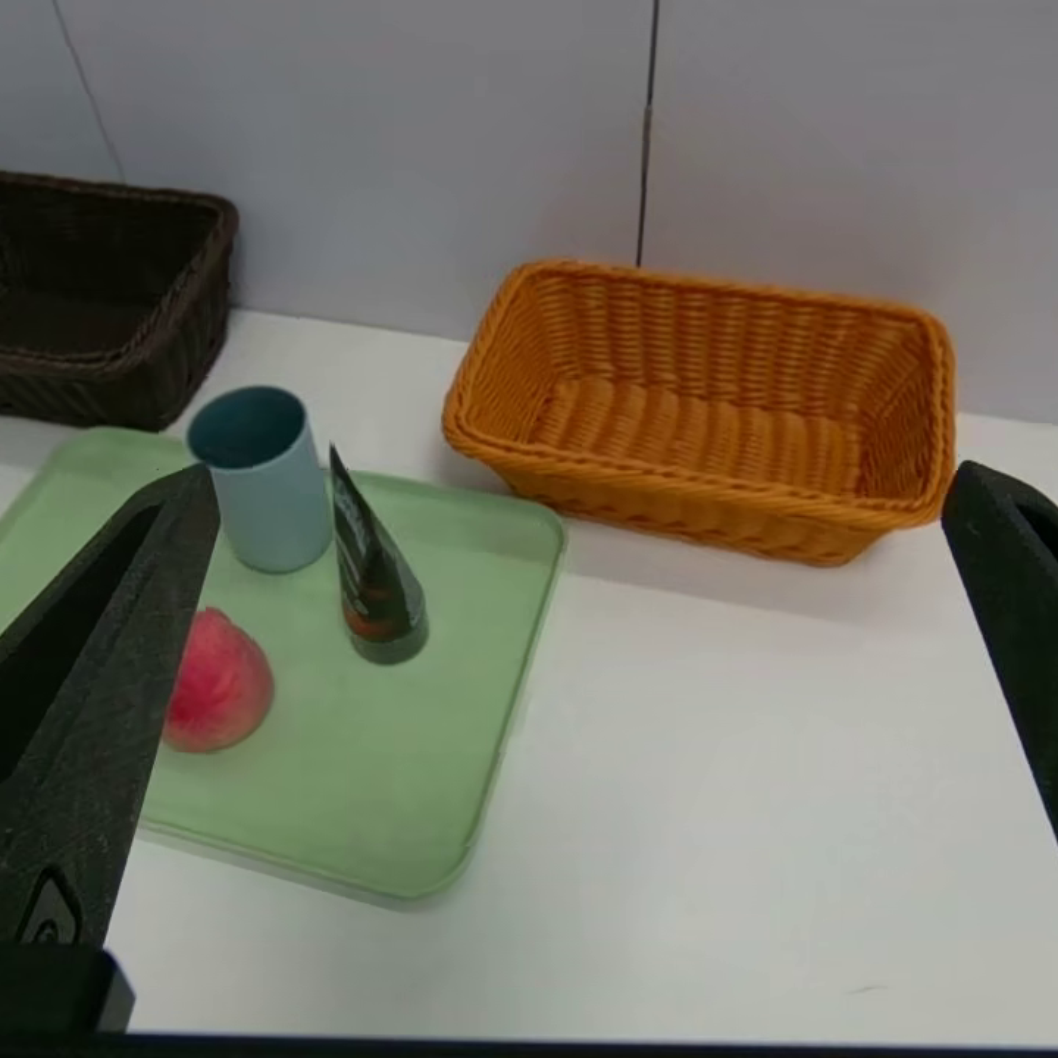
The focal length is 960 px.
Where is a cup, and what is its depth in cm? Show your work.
Pixel: (249, 431)
Edge pixels: (231, 391), (303, 566)
Span in the image = sqrt((303 - 231)^2 + (566 - 391)^2) = 189 px
Physical span: about 11.7 cm
Distance = focal length * physical span / span in the image = 960 * 11.7 / 189 = 59.4 cm
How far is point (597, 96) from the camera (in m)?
0.578
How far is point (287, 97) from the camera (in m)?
0.639
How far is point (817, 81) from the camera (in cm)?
53.6
